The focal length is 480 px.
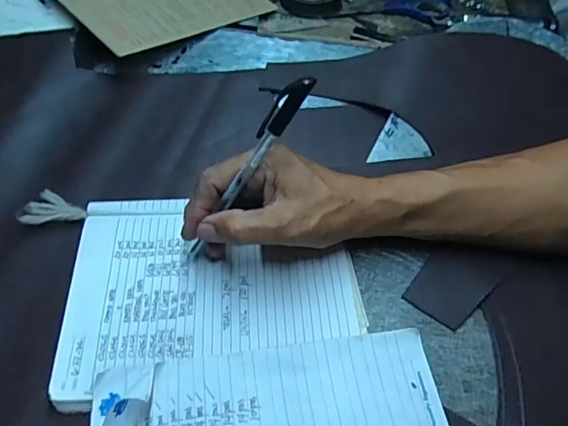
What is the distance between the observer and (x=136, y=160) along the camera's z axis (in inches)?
17.12

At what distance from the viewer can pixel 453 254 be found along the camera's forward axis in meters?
0.37

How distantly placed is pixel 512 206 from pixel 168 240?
0.817 feet

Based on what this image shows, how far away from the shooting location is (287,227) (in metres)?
0.30

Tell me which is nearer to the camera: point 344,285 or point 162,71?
point 344,285

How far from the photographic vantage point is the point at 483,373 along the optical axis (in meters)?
0.33

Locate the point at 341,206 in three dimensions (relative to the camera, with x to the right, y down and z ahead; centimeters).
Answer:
(3.9, -0.4, 32.0)

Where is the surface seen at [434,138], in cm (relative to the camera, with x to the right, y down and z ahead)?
(13.6, -6.7, 43.4)

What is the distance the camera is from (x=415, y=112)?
0.45 metres

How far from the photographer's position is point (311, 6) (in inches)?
23.17

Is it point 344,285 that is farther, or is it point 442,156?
point 442,156

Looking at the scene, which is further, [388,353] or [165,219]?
[165,219]

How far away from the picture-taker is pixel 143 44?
48.2 cm

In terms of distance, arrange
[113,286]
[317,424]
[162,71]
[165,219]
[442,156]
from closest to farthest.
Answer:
[317,424]
[113,286]
[165,219]
[442,156]
[162,71]

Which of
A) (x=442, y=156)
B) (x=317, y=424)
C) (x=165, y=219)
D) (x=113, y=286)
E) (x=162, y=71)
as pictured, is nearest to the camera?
(x=317, y=424)

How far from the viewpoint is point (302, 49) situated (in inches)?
20.51

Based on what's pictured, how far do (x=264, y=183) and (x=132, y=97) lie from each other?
0.23 meters

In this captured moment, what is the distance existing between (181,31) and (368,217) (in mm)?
319

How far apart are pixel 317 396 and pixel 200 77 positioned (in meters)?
0.34

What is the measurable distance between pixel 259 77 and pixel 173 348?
0.29 meters

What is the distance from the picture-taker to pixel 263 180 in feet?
1.04

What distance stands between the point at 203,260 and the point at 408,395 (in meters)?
0.17

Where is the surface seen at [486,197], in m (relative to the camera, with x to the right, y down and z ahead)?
(0.141, -0.011, 0.338)
